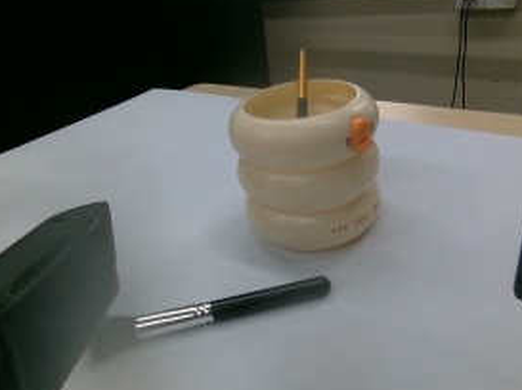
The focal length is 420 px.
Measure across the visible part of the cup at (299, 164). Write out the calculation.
Actual size ~ 9.7 cm
Edge pixels: (237, 167), (378, 162)
Size in the image = sqrt((378 - 237)**2 + (167 - 162)**2) = 141 px
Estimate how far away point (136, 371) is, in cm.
23.3
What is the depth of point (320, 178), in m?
0.265
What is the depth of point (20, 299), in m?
0.060
